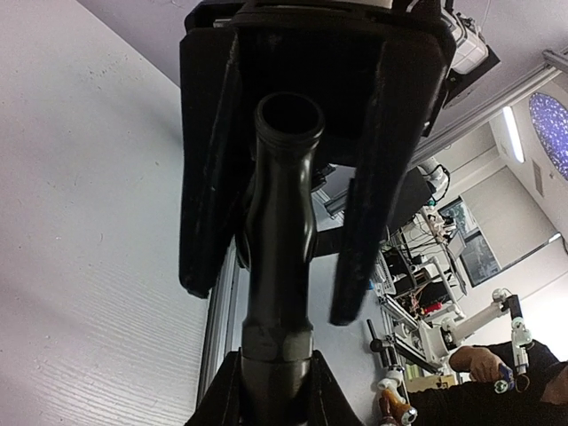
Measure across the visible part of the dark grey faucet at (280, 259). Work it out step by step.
Actual size ≈ 1.7 cm
Edges: (249, 258), (310, 261)
Apparent size = √((310 − 249)² + (261 − 258)²) = 61 px
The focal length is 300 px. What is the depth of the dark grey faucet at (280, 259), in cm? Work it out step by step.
Depth = focal length × actual size / apparent size = 300 × 1.7 / 61 = 8.4 cm
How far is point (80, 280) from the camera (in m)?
0.23
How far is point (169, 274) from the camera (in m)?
0.32
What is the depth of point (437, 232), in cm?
253.5
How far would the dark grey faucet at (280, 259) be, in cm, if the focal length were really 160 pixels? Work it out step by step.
Depth = focal length × actual size / apparent size = 160 × 1.7 / 61 = 4.5 cm
